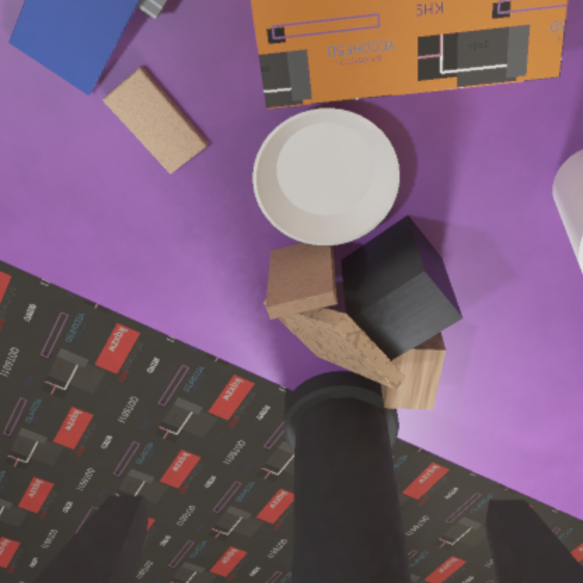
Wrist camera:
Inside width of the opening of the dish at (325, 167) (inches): 3.3 in
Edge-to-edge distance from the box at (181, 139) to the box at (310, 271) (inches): 3.2 in
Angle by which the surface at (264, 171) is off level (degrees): 54°
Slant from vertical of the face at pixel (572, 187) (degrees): 8°
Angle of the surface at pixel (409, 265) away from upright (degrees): 0°
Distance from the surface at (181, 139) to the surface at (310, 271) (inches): 4.3 in
